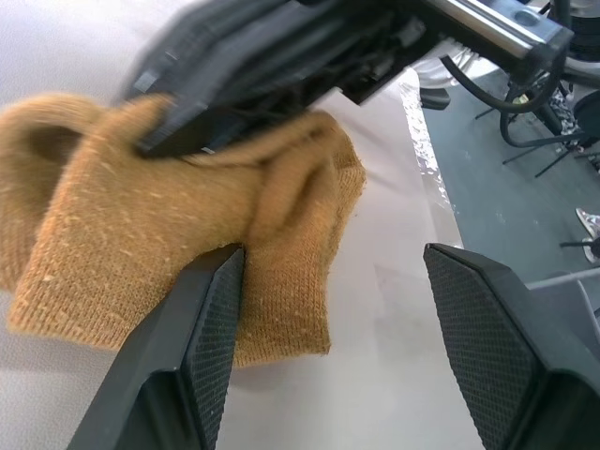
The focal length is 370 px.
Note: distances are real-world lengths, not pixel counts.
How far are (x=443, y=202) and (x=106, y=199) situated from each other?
18.5 cm

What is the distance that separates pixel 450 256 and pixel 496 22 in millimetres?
62

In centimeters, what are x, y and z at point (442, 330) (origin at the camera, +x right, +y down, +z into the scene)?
(3.7, 2.7, 9.4)

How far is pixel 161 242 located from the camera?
8.4cm

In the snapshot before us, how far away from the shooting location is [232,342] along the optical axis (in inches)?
3.39

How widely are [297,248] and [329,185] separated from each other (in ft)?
0.078

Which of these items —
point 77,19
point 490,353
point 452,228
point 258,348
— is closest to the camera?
point 490,353

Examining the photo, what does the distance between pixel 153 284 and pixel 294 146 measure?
2.17 inches

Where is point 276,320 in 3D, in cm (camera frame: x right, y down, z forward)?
(-0.6, 2.4, 9.4)

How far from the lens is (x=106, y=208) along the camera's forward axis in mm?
76

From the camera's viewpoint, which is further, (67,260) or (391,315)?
(391,315)

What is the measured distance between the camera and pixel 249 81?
88mm

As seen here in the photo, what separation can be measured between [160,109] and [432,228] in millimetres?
153

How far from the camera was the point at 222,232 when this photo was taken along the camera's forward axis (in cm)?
9.6

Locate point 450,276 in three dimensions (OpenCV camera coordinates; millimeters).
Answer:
(37, 12, 90)

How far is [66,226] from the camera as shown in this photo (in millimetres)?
70

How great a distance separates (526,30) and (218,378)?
0.113 meters

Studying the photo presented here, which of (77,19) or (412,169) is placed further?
(412,169)

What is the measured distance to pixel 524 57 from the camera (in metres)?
0.094

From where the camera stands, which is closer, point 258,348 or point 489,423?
point 489,423

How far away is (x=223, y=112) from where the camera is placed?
0.289 feet

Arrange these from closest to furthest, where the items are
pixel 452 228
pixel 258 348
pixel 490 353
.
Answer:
pixel 490 353
pixel 258 348
pixel 452 228

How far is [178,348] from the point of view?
0.060 metres
